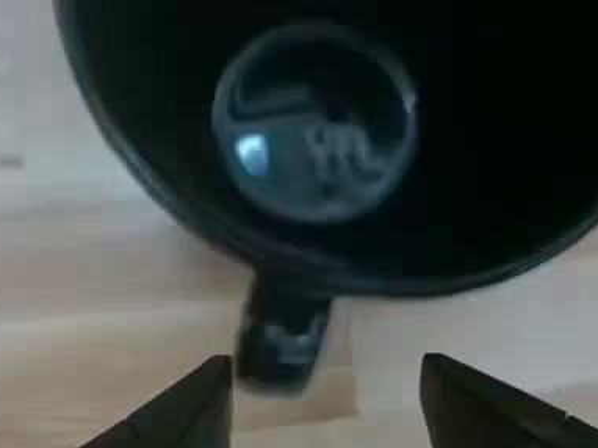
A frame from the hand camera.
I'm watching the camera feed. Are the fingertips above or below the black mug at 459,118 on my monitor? below
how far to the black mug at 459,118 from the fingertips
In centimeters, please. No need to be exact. 9 centimeters
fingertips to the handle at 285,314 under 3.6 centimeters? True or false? true
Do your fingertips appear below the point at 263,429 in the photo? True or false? false
